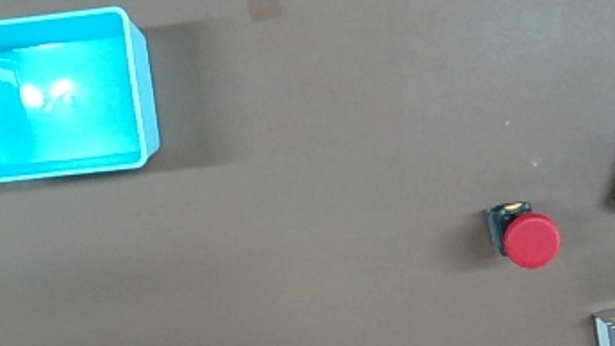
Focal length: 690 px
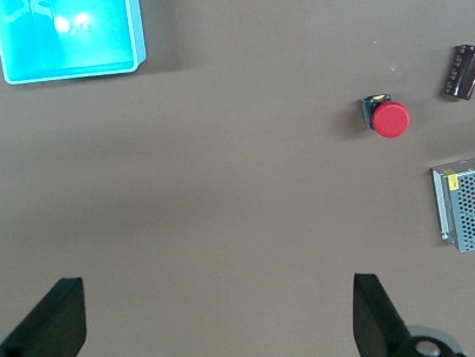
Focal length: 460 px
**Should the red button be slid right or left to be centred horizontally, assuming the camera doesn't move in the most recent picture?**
left

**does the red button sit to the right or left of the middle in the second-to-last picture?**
right

